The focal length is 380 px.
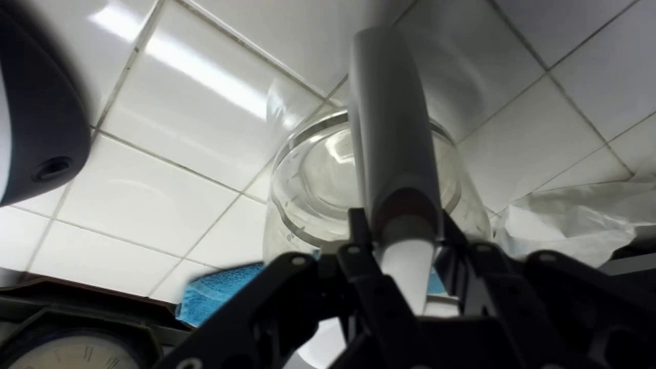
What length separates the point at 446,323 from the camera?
0.310 feet

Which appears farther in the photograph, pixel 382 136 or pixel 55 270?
pixel 55 270

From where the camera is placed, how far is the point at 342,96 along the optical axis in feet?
0.837

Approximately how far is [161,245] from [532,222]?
346 mm

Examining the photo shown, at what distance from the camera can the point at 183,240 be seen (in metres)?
0.348

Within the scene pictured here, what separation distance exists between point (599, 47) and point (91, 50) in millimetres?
319

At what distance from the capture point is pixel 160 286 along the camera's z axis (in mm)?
398

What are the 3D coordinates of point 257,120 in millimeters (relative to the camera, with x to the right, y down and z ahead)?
(-51, -47, 262)

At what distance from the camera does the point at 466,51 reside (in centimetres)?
24.2

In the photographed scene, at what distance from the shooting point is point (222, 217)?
0.331m

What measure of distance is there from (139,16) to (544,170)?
0.329m

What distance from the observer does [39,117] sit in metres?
0.208

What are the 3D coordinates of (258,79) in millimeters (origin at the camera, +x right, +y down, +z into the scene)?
(-46, -69, 240)

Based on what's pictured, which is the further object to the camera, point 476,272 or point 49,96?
point 49,96

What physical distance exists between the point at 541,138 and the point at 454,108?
88 millimetres

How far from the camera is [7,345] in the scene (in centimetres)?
33.5

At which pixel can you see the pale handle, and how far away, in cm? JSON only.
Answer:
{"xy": [389, 113], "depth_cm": 16.1}

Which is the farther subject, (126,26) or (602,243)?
(602,243)
